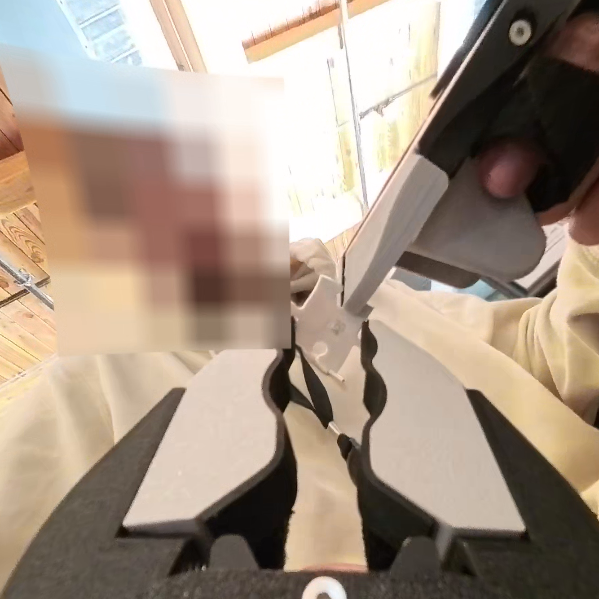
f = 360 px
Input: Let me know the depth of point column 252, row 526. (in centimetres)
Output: About 6.4 centimetres
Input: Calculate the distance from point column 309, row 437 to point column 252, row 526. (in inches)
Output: About 11.2 inches
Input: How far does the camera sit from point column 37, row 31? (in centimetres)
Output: About 160.5 centimetres
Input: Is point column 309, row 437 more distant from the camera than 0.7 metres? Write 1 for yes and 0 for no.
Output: 0
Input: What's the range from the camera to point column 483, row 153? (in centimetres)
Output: About 12.0 centimetres
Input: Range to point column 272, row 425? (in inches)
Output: About 3.1 inches
